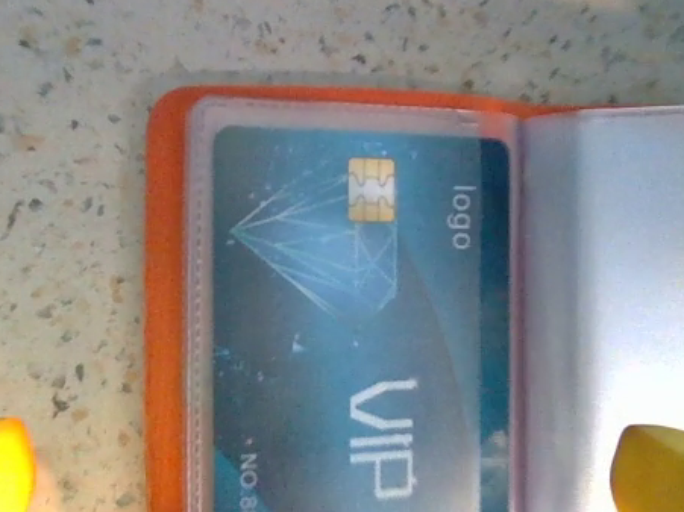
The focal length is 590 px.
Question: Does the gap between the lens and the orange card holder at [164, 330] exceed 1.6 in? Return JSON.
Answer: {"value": true}

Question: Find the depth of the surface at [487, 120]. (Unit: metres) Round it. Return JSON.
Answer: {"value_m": 0.11}

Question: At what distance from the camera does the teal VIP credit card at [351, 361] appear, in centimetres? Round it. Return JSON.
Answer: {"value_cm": 10}

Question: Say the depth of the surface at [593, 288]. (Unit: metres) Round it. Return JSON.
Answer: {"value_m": 0.11}

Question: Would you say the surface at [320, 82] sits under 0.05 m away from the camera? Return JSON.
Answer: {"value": false}

